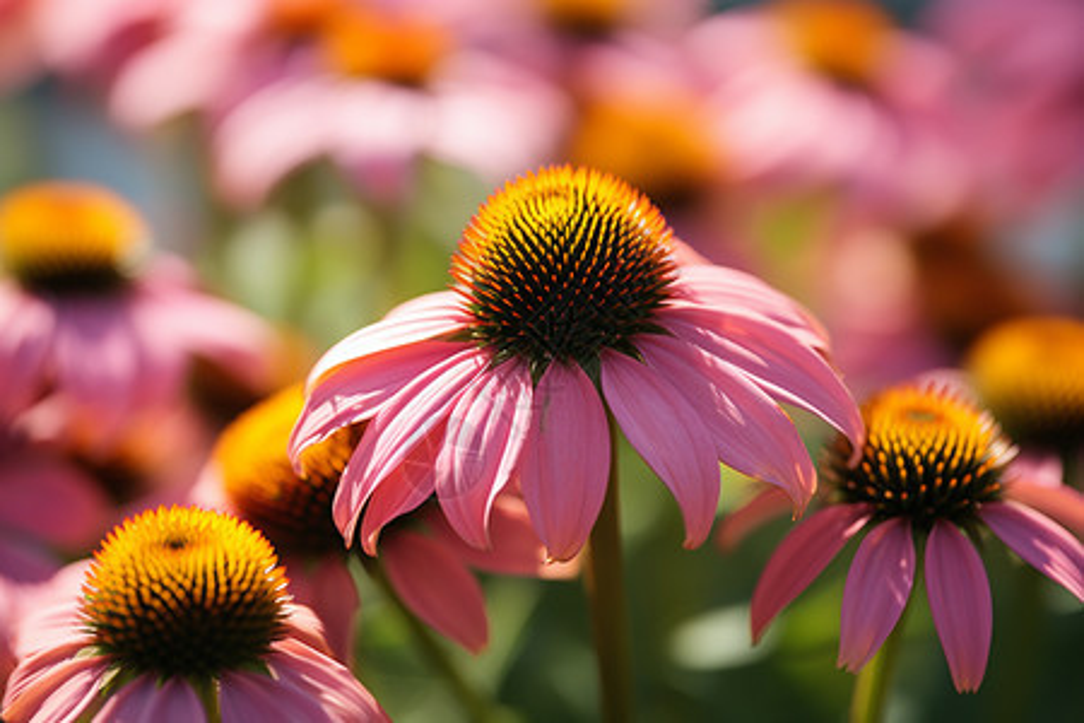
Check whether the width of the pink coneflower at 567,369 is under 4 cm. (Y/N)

N

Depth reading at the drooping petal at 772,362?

The drooping petal at 772,362 has a depth from the camera of 32.4 cm.

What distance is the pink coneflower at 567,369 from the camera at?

The pink coneflower at 567,369 lies at roughly 32.2 cm from the camera.

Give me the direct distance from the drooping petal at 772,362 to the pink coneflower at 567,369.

Straight-line distance, the drooping petal at 772,362 to the pink coneflower at 567,369: 3.0 cm.

